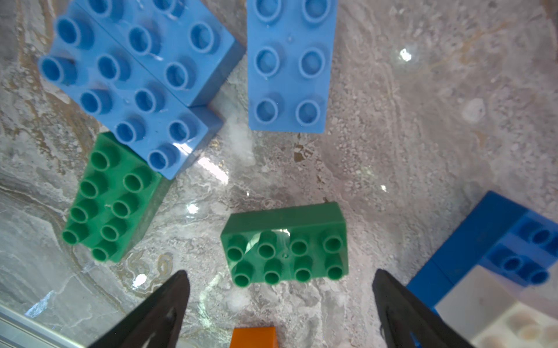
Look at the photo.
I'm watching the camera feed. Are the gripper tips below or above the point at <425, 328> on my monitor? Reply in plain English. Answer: In the photo, the gripper tips are above the point at <425, 328>.
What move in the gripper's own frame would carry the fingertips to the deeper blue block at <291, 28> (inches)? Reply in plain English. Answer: Travel 0.1 inches to the right, 3.9 inches up and 0.8 inches forward.
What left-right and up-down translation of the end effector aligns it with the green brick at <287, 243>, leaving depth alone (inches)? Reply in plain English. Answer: Just 0.1 inches to the right and 0.6 inches up.
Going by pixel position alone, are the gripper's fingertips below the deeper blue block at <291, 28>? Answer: Yes.
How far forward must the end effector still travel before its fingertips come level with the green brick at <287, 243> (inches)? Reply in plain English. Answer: The green brick at <287, 243>: 0.4 inches.
